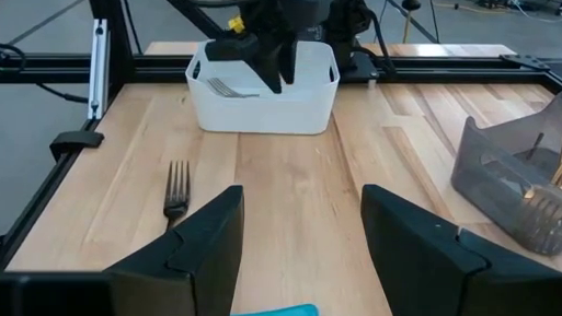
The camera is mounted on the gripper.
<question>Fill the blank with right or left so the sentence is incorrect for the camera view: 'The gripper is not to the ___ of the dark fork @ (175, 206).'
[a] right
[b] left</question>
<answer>[a] right</answer>
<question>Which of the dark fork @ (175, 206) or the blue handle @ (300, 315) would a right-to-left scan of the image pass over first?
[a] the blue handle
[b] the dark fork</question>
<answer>[a] the blue handle</answer>
